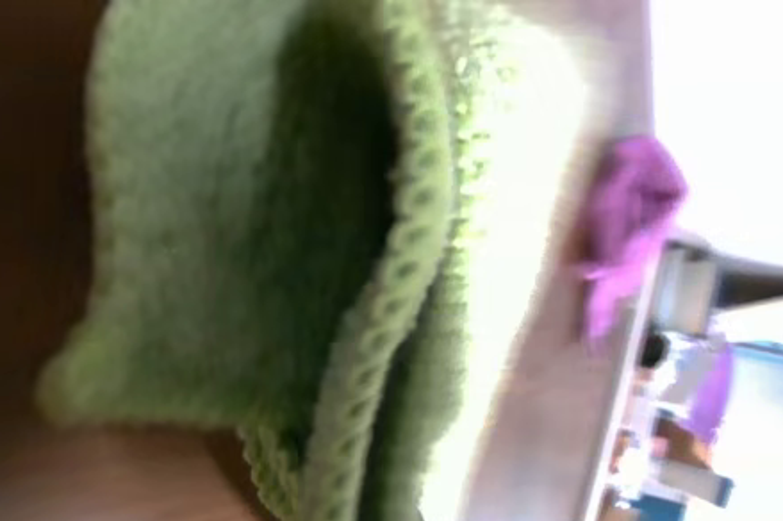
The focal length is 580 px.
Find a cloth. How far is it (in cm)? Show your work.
Position in the image: (637, 193)
Opposite edges: (585, 311), (659, 145)
Apparent size = sqrt((659 - 585)**2 + (311 - 145)**2) = 182 px
Physical size ~ 15.0 cm
Depth = focal length * physical size / apparent size = 580 * 15.0 / 182 = 47.8 cm
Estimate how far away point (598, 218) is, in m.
0.446
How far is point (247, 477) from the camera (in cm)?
14.8
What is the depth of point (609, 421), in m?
1.144
